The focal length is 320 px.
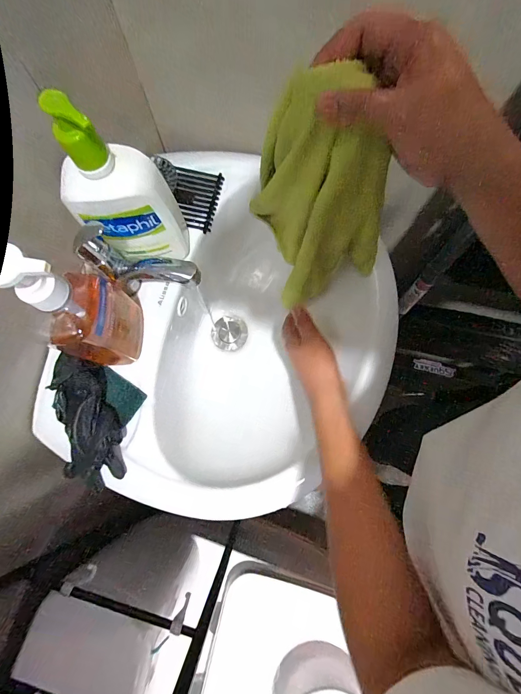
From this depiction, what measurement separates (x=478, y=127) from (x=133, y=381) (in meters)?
0.39

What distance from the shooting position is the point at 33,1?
14.33 inches

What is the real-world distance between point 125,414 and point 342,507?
25.4 centimetres

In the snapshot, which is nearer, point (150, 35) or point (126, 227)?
point (126, 227)

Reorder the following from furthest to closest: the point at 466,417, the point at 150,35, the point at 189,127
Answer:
the point at 189,127 > the point at 150,35 > the point at 466,417

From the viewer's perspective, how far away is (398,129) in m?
0.21

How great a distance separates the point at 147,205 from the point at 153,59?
244mm

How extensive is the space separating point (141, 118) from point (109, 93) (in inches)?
1.89

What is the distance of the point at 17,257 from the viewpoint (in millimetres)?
213

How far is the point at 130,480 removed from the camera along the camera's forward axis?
1.200 ft

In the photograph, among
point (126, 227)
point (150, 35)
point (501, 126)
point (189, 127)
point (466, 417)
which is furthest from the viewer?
point (189, 127)

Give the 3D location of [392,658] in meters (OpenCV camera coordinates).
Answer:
(0.090, 0.210, 0.216)

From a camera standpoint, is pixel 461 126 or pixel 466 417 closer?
pixel 461 126

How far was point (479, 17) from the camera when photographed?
288 mm

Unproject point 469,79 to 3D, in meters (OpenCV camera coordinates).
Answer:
(0.121, -0.156, 0.186)

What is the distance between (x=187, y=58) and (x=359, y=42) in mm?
294

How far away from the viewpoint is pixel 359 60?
20.2 centimetres

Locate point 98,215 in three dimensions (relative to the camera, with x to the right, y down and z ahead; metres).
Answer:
(-0.154, -0.125, 0.304)

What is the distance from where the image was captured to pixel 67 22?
37.9 centimetres

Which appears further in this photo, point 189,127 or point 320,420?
point 189,127

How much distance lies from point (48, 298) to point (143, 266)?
11.8cm

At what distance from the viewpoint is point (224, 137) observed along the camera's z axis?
484mm

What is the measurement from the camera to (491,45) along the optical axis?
1.046 ft
